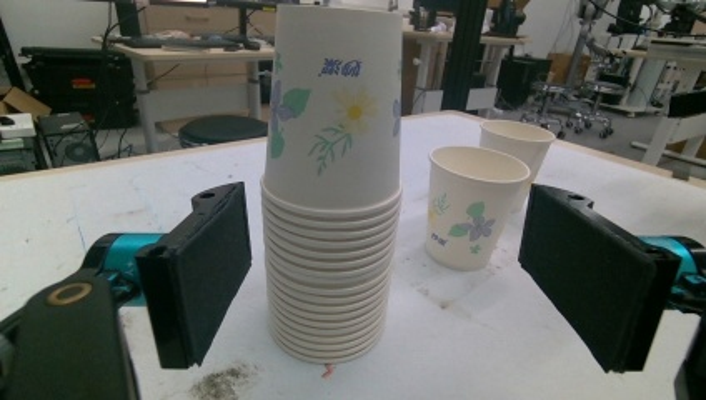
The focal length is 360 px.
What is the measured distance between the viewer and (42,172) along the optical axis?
1.251ft

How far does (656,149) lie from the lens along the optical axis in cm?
222.4

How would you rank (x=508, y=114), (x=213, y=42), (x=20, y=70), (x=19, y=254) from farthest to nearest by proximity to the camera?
(x=508, y=114), (x=20, y=70), (x=213, y=42), (x=19, y=254)

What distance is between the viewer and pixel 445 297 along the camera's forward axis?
254 millimetres

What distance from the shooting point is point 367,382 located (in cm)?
19.1

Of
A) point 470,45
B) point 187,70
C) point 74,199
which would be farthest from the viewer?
point 187,70

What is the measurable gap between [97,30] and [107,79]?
416 millimetres

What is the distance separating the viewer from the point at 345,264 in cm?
17.0

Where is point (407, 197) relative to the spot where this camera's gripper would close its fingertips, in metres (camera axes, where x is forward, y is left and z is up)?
(0.276, -0.048, 0.010)

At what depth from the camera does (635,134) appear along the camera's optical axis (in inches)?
129.70

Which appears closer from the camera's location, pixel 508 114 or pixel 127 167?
pixel 127 167

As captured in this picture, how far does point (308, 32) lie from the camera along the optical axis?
0.437 feet

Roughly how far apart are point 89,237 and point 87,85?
2.56 meters

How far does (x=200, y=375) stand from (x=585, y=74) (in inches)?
196.28

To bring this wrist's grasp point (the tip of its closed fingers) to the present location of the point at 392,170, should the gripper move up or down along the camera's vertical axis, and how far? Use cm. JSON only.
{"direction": "up", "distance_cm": 2.0}

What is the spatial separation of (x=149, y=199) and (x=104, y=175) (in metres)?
0.08

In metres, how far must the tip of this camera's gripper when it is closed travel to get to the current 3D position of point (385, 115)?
0.06

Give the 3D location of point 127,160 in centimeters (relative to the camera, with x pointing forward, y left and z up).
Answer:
(42.4, 26.7, 4.6)

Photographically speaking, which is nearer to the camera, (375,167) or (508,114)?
(375,167)

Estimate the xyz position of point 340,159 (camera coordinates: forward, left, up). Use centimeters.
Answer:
(14.9, 0.5, 1.7)

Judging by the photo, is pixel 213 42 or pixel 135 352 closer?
pixel 135 352

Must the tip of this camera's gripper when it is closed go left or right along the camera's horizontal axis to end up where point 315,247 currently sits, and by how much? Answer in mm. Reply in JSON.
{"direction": "left", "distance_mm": 27}

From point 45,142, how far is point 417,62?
6.413 feet

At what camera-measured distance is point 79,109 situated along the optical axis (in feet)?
7.49

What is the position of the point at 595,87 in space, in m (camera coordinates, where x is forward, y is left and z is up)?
(3.668, -2.476, 1.147)

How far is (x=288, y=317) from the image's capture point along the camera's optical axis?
0.19 meters

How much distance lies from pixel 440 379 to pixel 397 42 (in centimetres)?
17.1
